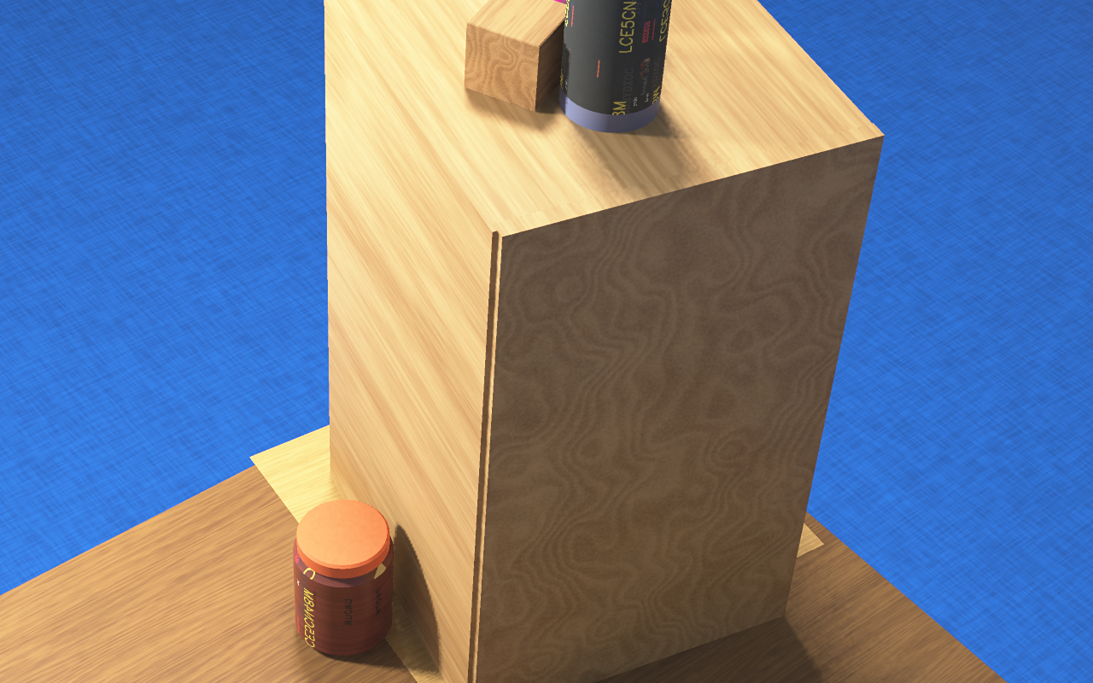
I'd like the distance from the camera to the spot at column 651, row 79. Answer: 1.41 m
I'd like the distance from the camera to the cube at column 516, row 50. Answer: 1.41 m
I'd like the distance from the camera to the jar at column 343, row 577. Answer: 1.65 m
